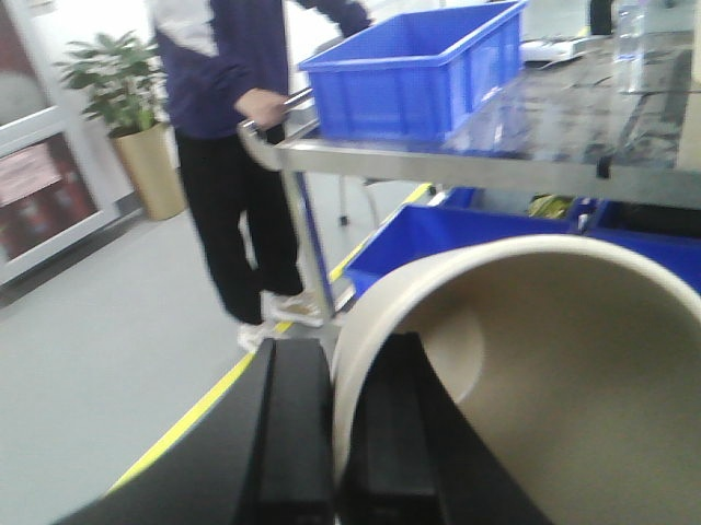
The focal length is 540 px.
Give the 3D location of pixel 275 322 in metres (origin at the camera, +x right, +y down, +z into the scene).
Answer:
(-0.250, 0.328, 2.090)

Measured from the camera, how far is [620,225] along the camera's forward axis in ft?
4.47

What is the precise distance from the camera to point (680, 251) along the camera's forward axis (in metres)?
1.15

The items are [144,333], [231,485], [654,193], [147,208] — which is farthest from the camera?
[147,208]

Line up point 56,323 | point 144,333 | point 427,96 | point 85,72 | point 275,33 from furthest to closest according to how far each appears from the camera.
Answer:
point 85,72 > point 56,323 > point 144,333 > point 275,33 > point 427,96

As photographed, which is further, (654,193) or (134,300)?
(134,300)

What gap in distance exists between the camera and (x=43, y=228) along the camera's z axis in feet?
9.17

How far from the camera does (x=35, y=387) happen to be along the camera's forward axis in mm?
2076

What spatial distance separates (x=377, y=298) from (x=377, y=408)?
1.33 inches

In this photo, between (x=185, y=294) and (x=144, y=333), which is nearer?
(x=144, y=333)

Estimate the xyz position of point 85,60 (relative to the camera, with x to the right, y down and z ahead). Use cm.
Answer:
(-132.2, -92.4, 282.6)

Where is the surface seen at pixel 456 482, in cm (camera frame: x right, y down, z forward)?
(1.5, 3.2, 7.0)

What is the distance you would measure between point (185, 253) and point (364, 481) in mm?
2847

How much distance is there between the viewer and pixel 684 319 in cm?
10.8

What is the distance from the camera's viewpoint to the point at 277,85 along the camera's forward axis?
59.40 inches

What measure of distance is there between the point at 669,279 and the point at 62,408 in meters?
2.21

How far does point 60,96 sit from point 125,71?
344 millimetres

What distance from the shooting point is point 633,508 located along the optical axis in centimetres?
12.5

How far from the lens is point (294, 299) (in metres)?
2.04

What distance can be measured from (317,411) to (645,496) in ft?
0.28

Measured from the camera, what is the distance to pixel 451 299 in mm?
167
